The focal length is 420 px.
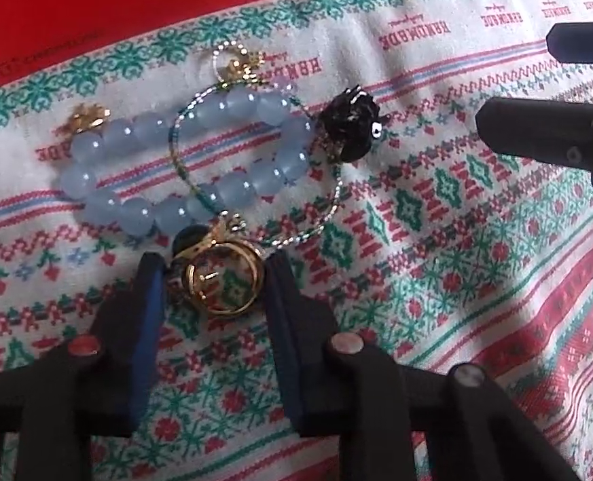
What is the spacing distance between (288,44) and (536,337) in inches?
6.06

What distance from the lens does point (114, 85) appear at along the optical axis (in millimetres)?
130

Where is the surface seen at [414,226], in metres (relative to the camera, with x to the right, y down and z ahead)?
(0.044, -0.004, 0.153)

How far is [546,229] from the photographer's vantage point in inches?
6.21

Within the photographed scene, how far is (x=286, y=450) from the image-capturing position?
0.392 ft

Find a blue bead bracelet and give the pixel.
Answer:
(161, 169)

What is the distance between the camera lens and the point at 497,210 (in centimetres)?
15.3

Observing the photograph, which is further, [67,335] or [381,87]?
[381,87]

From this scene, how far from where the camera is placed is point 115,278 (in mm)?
120

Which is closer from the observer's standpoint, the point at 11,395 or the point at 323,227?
the point at 11,395

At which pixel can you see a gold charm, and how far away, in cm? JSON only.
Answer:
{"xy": [222, 285], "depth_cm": 12.7}

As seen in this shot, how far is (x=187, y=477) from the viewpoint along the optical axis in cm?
10.6

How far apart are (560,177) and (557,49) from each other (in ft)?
0.193

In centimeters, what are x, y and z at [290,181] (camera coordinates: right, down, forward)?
(-0.2, -2.0, 14.2)

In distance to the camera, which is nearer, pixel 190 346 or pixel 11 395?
pixel 11 395

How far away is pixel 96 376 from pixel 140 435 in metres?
0.047

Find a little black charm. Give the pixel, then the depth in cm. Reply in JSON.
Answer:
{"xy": [352, 125], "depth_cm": 14.6}

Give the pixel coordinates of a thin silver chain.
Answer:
(304, 237)

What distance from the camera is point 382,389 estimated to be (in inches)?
2.90

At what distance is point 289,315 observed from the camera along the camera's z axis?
0.097m

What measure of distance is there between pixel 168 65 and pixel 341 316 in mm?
106
